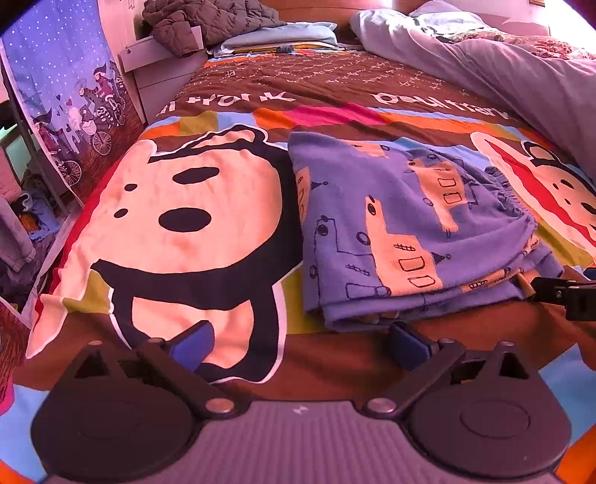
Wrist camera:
point (190, 306) compared to point (111, 217), nearer ... point (190, 306)
distance camera to point (130, 271) (cm) ... 17.5
range delta point (391, 298) minus point (367, 422) (cm) ... 9.4
estimated depth of point (134, 268) (cm) ... 17.7
camera range to point (206, 37) (cm) ... 92.5
